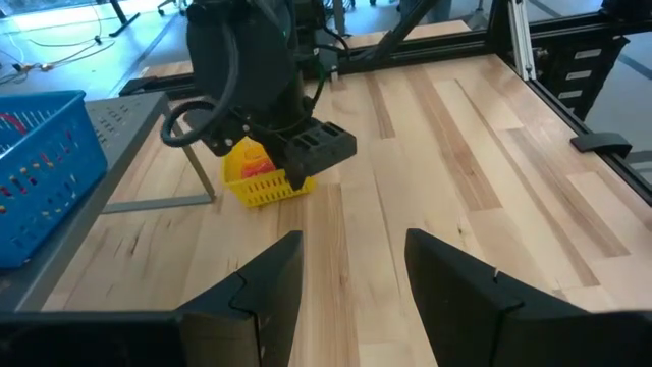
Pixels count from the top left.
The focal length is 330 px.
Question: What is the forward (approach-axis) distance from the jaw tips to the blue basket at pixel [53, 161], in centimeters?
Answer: 9.8

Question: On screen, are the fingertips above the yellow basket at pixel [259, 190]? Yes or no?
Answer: no

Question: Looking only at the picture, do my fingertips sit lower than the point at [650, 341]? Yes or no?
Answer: no

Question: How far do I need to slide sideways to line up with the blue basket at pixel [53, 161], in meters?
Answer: 0.181 to the left

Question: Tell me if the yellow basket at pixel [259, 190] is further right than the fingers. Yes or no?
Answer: no

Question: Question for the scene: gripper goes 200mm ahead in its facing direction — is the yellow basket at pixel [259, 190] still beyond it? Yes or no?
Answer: yes

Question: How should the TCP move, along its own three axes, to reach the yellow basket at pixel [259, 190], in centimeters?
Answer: 9.3 to the left; 8.2 down; 27.0 forward

